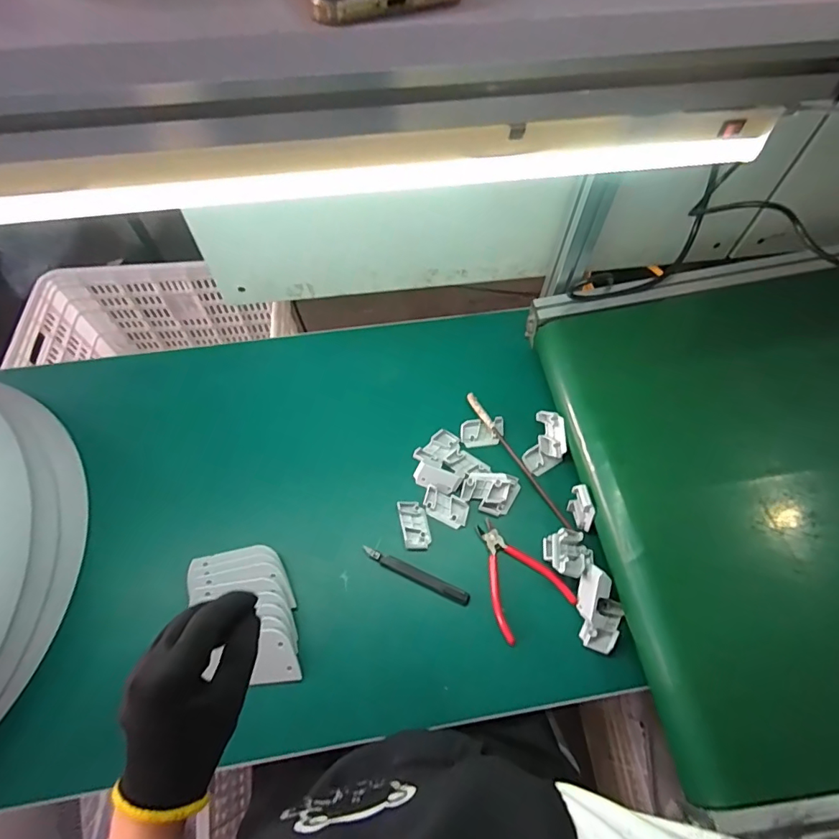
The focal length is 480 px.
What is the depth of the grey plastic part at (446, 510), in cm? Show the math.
Edge pixels: (424, 497), (467, 518)
Real size across the line of sight ≈ 6.7 cm
Size in pixels = √((467 - 424)² + (518 - 497)²) = 48 px
Distance = focal length · real size / size in pixels = 480 · 6.7 / 48 = 67.0 cm
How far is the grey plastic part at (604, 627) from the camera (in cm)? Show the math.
Edge pixels: (612, 599), (593, 651)
Real size across the line of sight ≈ 6.8 cm
Size in pixels = √((612 - 593)² + (651 - 599)²) = 55 px
Distance = focal length · real size / size in pixels = 480 · 6.8 / 55 = 59.3 cm
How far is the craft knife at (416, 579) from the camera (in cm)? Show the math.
Edge pixels: (363, 549), (469, 601)
Real size across the line of sight ≈ 15.2 cm
Size in pixels = √((469 - 363)² + (601 - 549)²) = 118 px
Distance = focal length · real size / size in pixels = 480 · 15.2 / 118 = 61.8 cm
